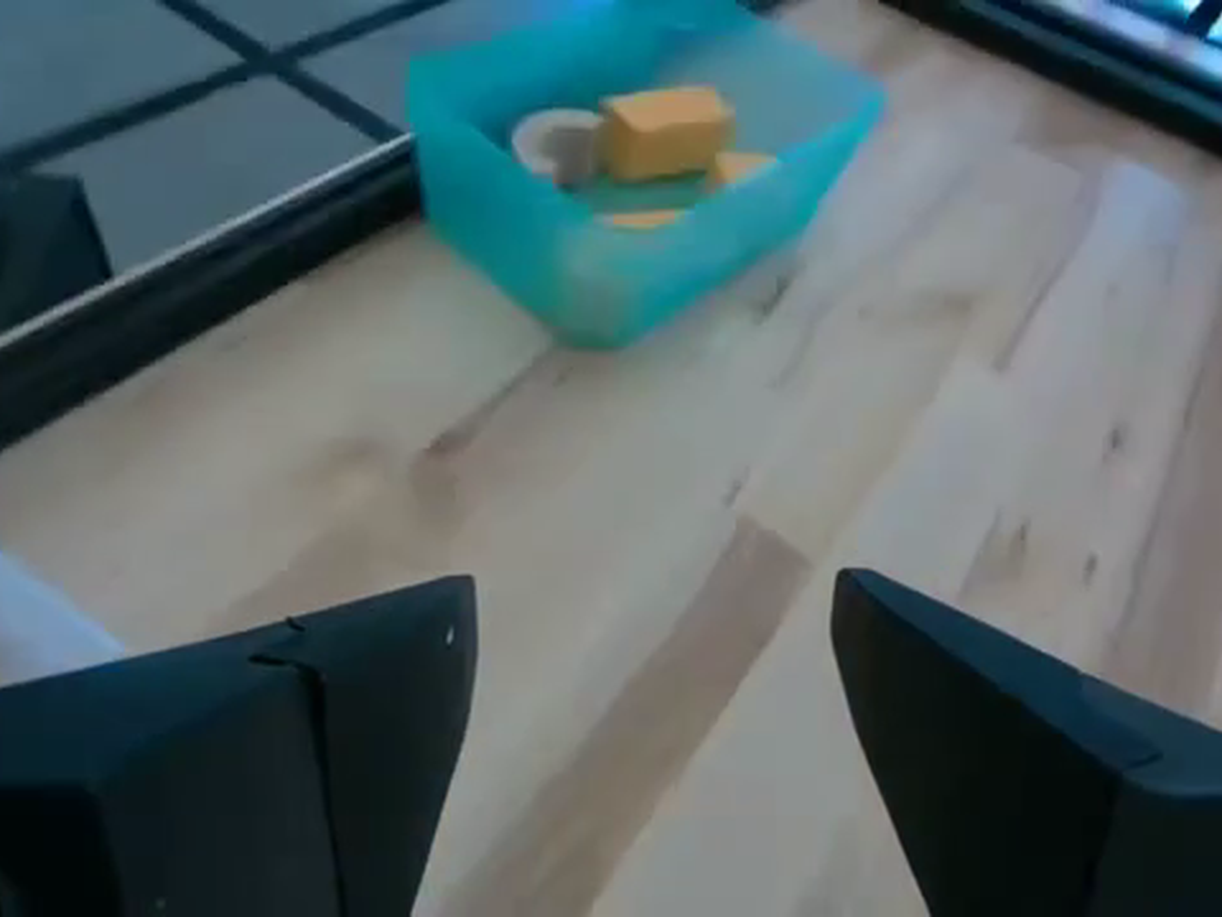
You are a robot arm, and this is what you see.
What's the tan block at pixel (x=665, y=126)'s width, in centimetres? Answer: Roughly 4.0 cm
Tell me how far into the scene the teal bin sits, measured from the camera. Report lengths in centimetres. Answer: Roughly 29.3 cm
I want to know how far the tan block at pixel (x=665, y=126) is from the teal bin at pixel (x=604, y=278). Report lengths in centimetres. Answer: Roughly 13.5 cm
